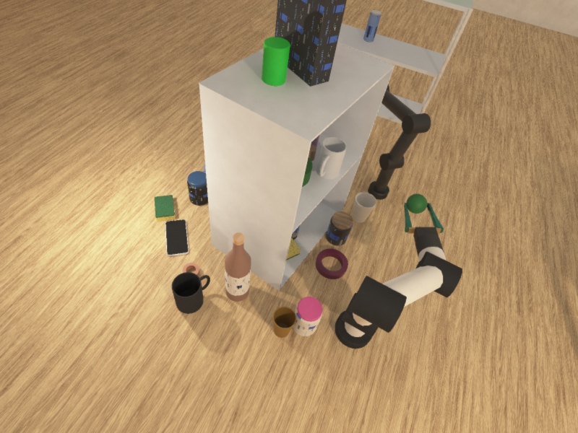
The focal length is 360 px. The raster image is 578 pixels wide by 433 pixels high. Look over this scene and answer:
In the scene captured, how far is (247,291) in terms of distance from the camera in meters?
1.15

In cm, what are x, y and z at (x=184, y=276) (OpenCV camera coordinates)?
(-31.9, 18.4, 109.8)

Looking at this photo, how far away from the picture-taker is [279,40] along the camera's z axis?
2.614 ft

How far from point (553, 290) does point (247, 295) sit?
44.59 inches

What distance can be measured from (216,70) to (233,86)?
1.37 metres

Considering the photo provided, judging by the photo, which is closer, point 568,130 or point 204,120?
point 204,120

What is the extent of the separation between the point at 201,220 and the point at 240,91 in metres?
0.66

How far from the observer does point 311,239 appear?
4.424 ft

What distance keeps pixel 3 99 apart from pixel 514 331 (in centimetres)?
231.9

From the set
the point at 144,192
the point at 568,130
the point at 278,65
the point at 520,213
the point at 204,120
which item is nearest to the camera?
the point at 278,65

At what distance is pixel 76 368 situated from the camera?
0.98 m

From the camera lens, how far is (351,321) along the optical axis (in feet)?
3.37

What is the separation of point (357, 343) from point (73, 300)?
2.874 ft

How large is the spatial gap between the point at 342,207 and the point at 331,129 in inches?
13.18

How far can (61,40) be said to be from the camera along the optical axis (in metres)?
2.05

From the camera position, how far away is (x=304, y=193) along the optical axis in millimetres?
1065

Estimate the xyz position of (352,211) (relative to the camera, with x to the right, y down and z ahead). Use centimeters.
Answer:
(25.4, -2.2, 143.2)

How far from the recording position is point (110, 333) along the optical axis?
105.1 centimetres

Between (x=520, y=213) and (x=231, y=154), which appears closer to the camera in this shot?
(x=231, y=154)

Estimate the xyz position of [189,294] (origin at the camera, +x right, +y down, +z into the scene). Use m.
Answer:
(-0.319, 0.249, 1.154)

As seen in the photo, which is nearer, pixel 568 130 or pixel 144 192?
pixel 144 192

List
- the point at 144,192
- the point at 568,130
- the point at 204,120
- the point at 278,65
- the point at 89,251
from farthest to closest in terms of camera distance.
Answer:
the point at 568,130 > the point at 144,192 > the point at 89,251 > the point at 204,120 > the point at 278,65

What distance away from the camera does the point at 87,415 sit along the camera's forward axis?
0.92 metres
